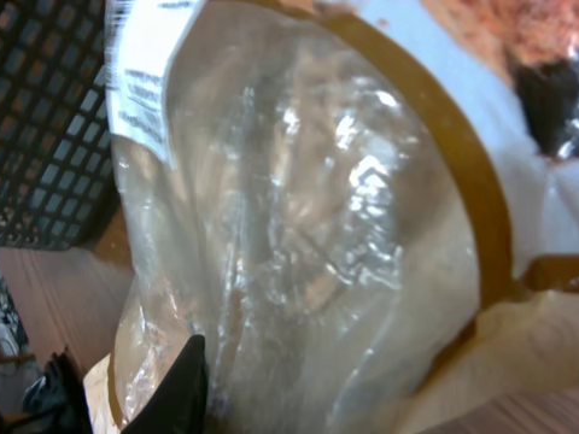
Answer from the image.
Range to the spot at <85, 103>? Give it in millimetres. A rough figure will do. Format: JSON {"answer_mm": 482}
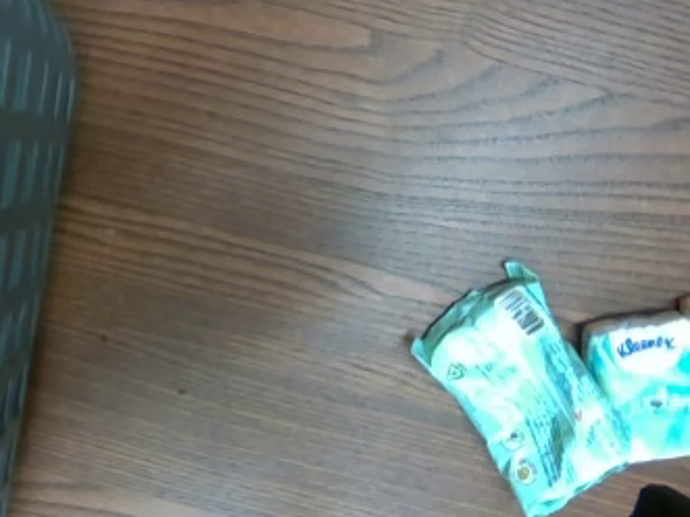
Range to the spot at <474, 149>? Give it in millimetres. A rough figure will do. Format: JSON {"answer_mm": 373}
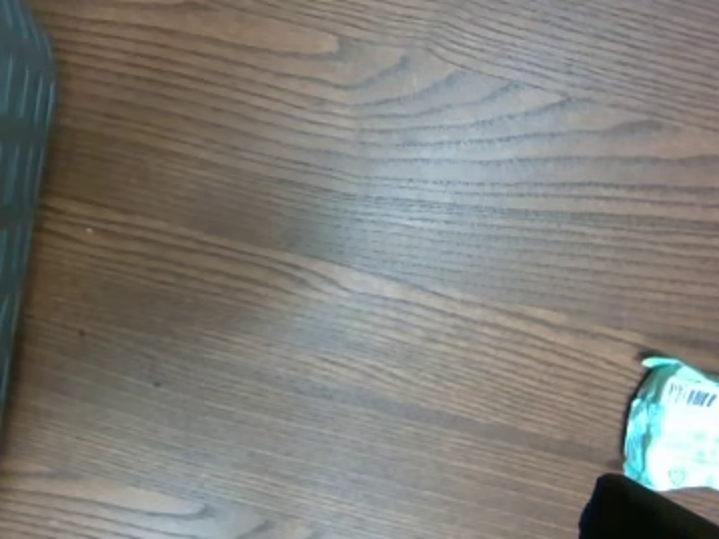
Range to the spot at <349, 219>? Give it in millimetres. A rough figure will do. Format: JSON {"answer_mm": 374}
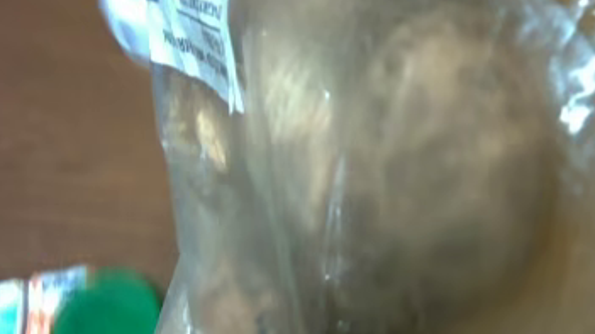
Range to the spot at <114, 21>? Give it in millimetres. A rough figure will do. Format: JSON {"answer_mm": 483}
